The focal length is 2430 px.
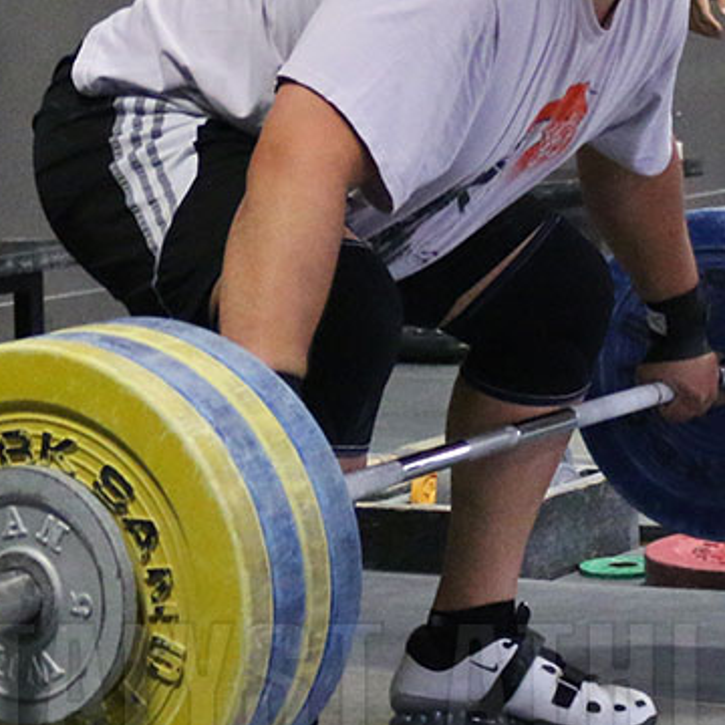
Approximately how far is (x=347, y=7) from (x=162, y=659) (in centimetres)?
51

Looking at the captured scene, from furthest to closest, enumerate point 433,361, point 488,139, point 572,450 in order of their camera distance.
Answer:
1. point 433,361
2. point 572,450
3. point 488,139

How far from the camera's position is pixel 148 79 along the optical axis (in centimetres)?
211

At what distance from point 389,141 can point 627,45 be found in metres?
0.41

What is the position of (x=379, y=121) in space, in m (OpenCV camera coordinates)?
(0.01, -0.18, 1.81)

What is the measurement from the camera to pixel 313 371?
2.00 m

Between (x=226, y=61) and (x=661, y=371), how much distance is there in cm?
63

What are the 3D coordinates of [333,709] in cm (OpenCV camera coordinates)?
(-3, 35, 245)

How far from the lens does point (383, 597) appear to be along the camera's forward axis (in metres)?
2.97

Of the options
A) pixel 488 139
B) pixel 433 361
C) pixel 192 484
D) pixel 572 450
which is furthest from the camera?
pixel 433 361

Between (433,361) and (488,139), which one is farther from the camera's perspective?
(433,361)

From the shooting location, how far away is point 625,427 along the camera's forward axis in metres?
2.68

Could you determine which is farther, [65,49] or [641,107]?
[65,49]

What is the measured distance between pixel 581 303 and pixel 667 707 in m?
0.42

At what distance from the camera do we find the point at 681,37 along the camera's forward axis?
7.46 ft

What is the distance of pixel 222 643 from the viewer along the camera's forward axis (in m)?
1.65

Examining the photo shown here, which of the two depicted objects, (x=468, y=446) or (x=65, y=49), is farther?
(x=65, y=49)

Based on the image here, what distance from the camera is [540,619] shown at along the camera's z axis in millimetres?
2781

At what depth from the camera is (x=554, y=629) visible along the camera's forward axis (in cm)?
273

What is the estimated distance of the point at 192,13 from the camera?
2118 millimetres

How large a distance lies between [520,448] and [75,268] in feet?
7.60

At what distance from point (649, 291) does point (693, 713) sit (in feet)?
1.39

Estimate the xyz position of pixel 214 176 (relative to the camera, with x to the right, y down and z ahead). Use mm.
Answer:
(-126, -158, 2062)
